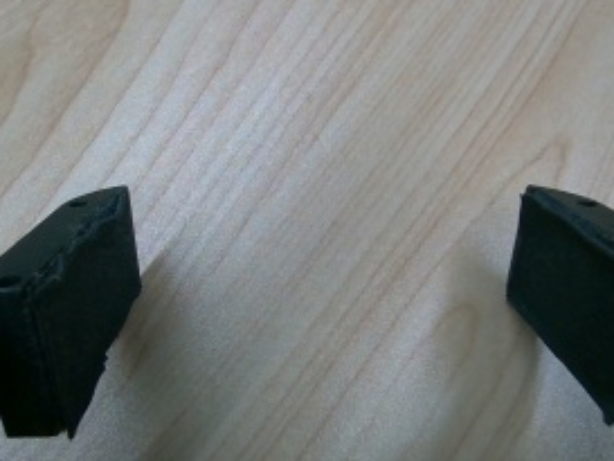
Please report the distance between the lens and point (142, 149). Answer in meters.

Somewhere near 0.115m.

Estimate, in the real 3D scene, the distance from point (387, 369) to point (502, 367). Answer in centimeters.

Roughly 2.3cm.

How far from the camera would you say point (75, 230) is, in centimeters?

It's roughly 7.3cm from the lens.

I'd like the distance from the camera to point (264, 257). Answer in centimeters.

Depth: 10.6cm.

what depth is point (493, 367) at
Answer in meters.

Its depth is about 0.098m.

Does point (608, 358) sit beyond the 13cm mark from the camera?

no

